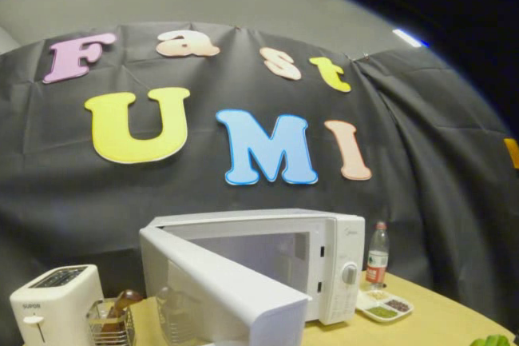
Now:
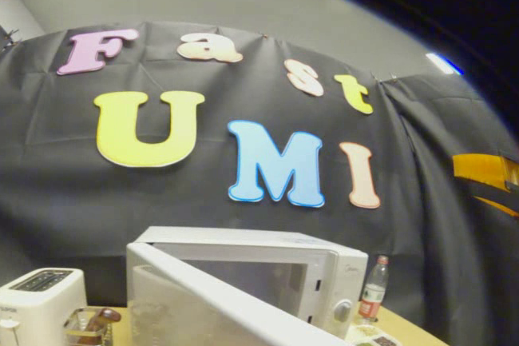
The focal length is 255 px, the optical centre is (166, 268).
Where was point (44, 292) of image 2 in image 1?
[63, 286]
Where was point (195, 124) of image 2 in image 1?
[184, 117]
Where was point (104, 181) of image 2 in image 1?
[106, 180]
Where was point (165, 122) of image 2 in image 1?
[156, 118]
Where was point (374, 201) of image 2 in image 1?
[366, 173]
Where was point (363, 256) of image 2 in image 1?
[360, 219]
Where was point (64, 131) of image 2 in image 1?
[59, 136]
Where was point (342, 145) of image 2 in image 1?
[327, 124]
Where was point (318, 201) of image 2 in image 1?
[312, 178]
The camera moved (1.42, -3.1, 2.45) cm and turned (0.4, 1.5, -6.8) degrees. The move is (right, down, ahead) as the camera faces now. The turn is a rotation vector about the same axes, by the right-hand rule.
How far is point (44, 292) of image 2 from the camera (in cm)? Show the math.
In image 1: (63, 286)
Lens distortion: too large to triangulate
Depth ≈ 41.0 cm
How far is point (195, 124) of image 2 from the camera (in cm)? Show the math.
In image 1: (184, 117)
Lens distortion: too large to triangulate
Depth ≈ 67.0 cm
